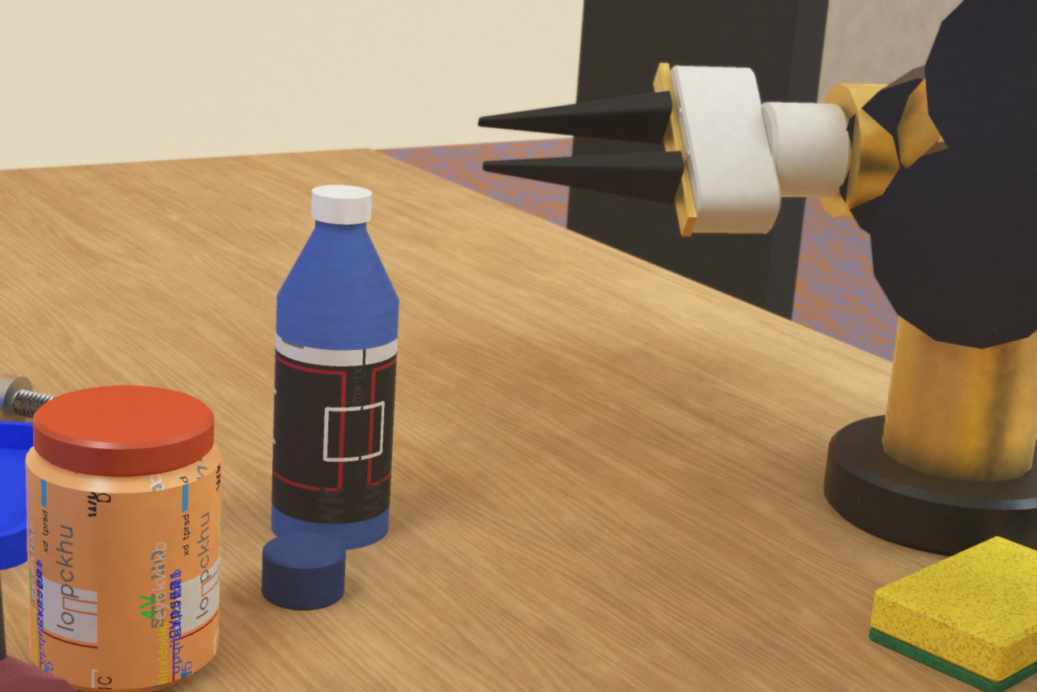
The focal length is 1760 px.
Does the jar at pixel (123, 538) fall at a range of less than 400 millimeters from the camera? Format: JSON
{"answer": false}
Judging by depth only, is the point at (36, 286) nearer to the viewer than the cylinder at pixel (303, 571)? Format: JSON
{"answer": false}
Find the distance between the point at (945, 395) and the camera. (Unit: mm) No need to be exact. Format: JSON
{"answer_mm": 959}
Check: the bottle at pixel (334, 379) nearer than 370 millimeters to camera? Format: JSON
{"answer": false}
